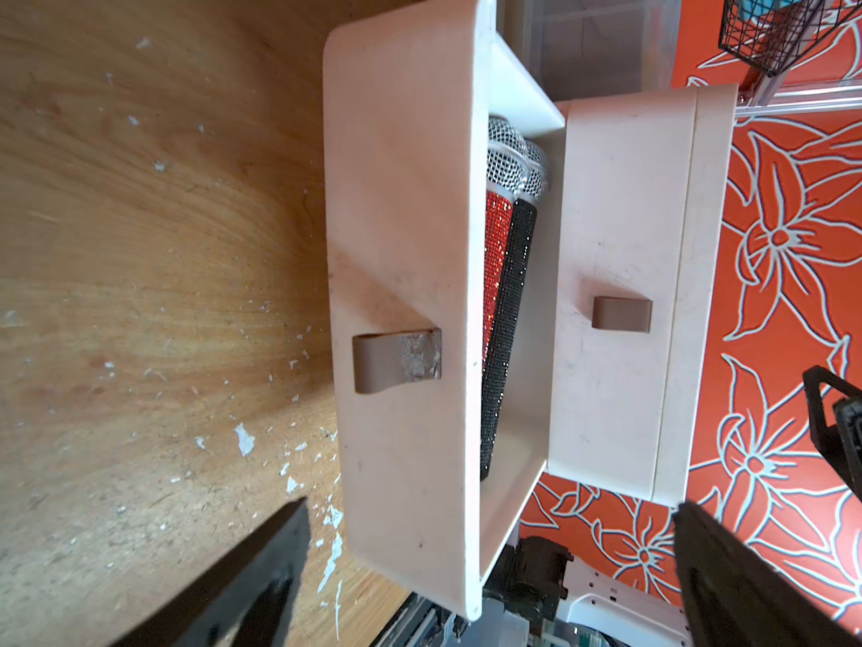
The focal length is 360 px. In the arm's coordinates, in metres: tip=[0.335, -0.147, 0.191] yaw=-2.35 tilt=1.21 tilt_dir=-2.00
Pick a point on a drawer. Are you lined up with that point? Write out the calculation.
Drawer: at (421, 70)
Where the gripper would land if it went straight down: (118, 414)
Error right in the picture ≈ 0.050 m
Error up in the picture ≈ 0.131 m
Picture right, in the arm's axes = (cos(yaw), sin(yaw)) = (cos(-2.35), sin(-2.35)) = (-0.703, -0.711)
Picture up, in the arm's axes = (-sin(yaw), cos(yaw)) = (0.711, -0.703)
Move = error right × picture right + error up × picture up = 0.050 × (-0.703, -0.711) + 0.131 × (0.711, -0.703) = (0.058, -0.128) m
Target = tip + move = (0.335, -0.147) + (0.058, -0.128) = (0.393, -0.275) m
Distance to move = √(0.058² + (-0.128)²) = 0.141 m
Lined up (within 0.02 m)? 0.141 ≥ 0.02, so no
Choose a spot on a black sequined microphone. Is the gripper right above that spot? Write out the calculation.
Black sequined microphone: at (507, 293)
Where the gripper would land if it went straight down: (118, 414)
Error right in the picture ≈ 0.163 m
Error up in the picture ≈ 0.041 m
Picture right, in the arm's axes = (cos(yaw), sin(yaw)) = (cos(-2.35), sin(-2.35)) = (-0.703, -0.711)
Picture up, in the arm's axes = (-sin(yaw), cos(yaw)) = (0.711, -0.703)
Move = error right × picture right + error up × picture up = 0.163 × (-0.703, -0.711) + 0.041 × (0.711, -0.703) = (-0.085, -0.145) m
Target = tip + move = (0.335, -0.147) + (-0.085, -0.145) = (0.250, -0.292) m
Distance to move = √((-0.085)² + (-0.145)²) = 0.168 m
Lined up (within 0.02 m)? 0.168 ≥ 0.02, so no
